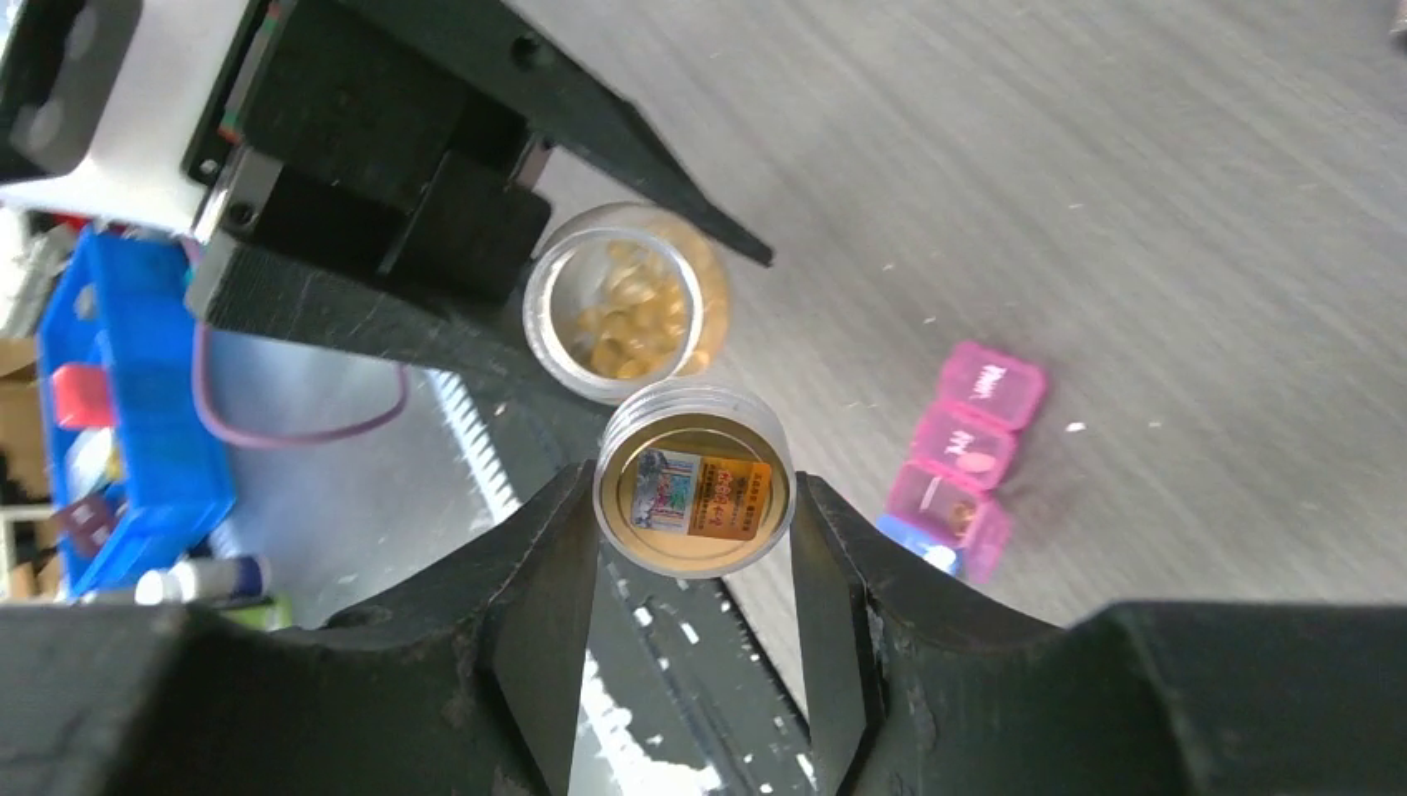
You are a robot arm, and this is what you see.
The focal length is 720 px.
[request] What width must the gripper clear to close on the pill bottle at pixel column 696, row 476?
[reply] Something like 3.8 centimeters.
